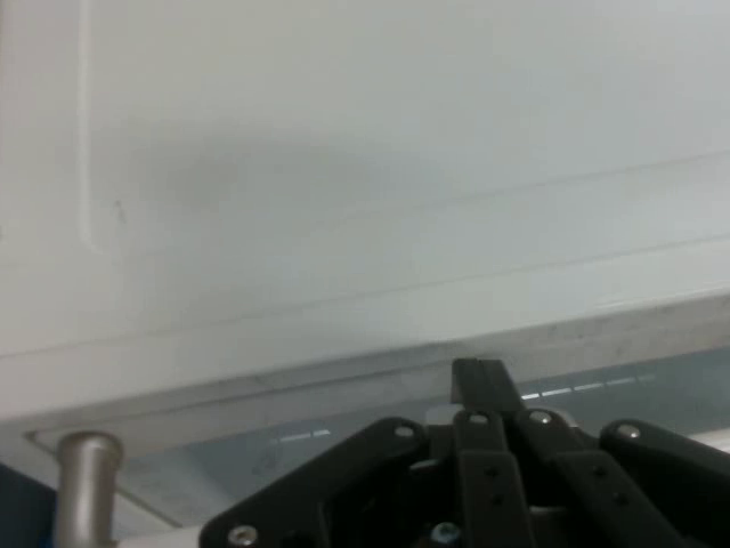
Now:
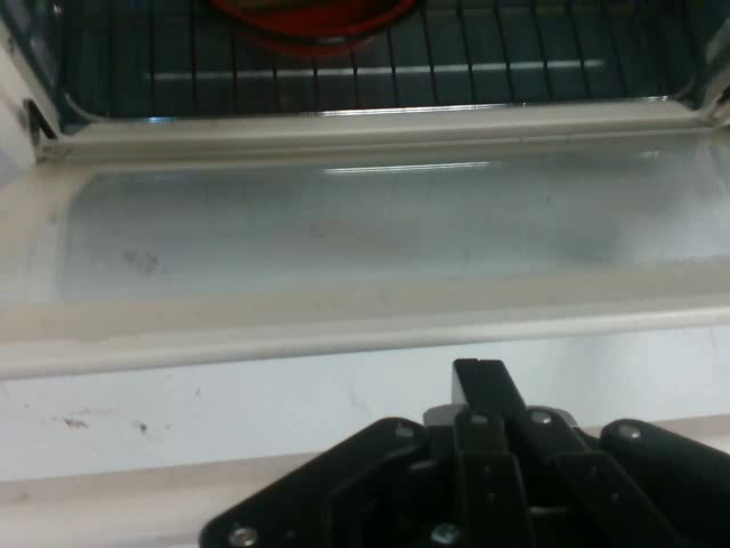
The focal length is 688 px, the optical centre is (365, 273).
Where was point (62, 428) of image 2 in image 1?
out of view
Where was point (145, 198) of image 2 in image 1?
out of view
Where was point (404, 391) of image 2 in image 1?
out of view
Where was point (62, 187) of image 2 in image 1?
out of view
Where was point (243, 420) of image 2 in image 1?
out of view
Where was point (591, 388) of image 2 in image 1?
out of view
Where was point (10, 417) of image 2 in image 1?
out of view
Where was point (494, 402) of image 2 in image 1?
on the gripper
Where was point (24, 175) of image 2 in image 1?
out of view
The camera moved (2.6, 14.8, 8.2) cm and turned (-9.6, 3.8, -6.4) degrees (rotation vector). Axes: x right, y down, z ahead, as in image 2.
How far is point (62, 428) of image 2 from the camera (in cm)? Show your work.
In image 1: out of view, so can't triangulate
Depth by eye ≈ 37.3 cm
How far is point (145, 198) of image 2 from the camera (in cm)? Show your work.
In image 1: out of view, so can't triangulate
Depth by eye ≈ 42.2 cm
